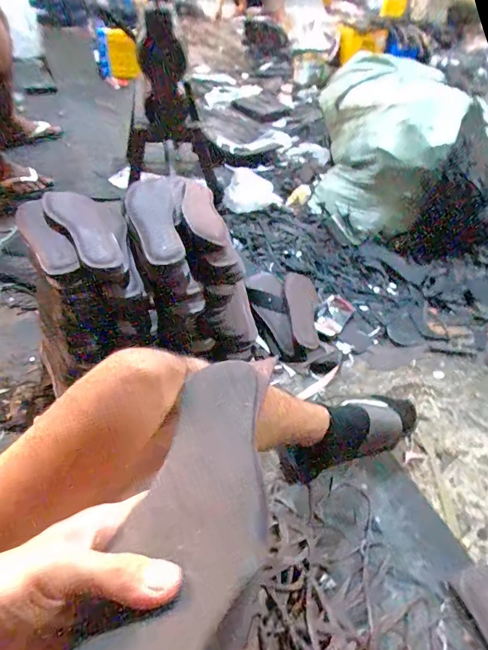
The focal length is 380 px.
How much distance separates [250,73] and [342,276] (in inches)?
70.69

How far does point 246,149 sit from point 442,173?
28.79 inches

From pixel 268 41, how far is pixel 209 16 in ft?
1.230

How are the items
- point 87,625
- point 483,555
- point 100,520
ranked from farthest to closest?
point 483,555, point 100,520, point 87,625

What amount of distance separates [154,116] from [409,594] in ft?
4.065

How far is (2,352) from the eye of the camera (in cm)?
84.9

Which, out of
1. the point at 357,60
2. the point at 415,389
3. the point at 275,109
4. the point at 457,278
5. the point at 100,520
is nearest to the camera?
the point at 100,520

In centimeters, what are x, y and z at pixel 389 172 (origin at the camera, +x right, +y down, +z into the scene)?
(40.6, -42.8, 106.6)

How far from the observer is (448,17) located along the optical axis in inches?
75.70

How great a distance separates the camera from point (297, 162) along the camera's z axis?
1.442 m

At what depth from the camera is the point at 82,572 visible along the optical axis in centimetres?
18.1

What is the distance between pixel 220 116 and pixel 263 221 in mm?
761

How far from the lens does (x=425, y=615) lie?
0.516 m

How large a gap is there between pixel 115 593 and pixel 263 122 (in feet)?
6.086

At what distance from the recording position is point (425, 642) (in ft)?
1.635

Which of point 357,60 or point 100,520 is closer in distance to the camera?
point 100,520

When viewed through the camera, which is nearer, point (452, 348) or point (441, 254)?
point (452, 348)

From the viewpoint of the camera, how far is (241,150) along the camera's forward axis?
4.793 ft

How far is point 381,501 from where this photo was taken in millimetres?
628

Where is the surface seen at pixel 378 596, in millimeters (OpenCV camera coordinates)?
(188, 378, 530)

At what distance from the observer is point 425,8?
1986 millimetres

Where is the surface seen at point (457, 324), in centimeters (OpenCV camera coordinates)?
(51.3, -0.2, 91.5)

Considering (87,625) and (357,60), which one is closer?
(87,625)
